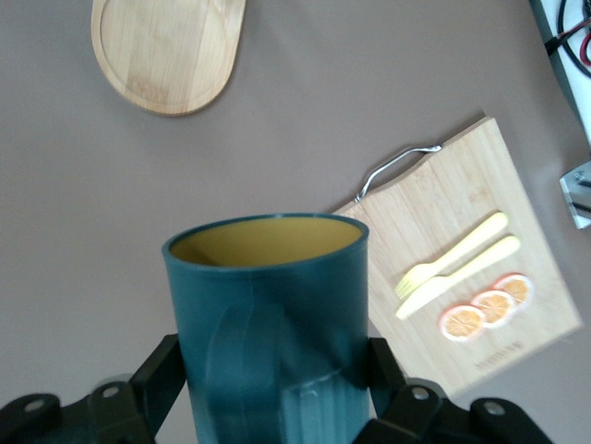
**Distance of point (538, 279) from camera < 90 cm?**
Yes.

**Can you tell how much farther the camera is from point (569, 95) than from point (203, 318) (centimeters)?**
28.9 cm.

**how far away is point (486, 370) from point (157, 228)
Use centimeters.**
48.7 cm.

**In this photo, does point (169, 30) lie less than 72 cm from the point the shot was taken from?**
Yes.

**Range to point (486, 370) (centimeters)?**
50.7 cm.

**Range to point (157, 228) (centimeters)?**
41.5 cm.

